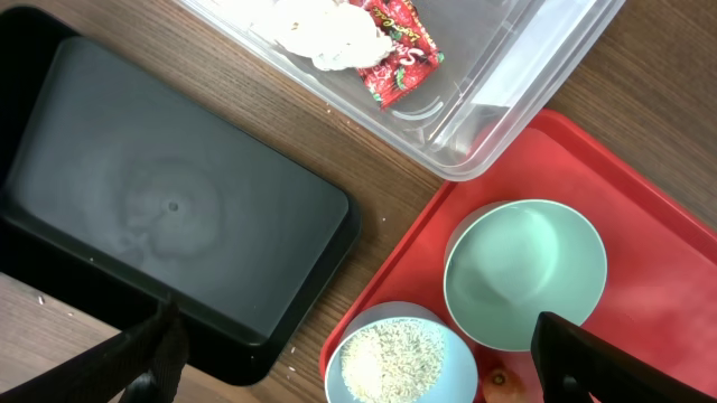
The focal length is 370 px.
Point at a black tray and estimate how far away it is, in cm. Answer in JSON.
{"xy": [158, 211], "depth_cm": 29.6}
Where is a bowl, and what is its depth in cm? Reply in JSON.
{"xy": [527, 259], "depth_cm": 30.9}
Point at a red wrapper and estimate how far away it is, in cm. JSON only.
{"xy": [392, 78], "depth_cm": 25.8}
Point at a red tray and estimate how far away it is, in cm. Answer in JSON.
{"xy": [653, 317], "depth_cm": 32.6}
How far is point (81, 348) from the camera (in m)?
0.33
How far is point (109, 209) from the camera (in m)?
0.30
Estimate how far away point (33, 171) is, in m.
0.29
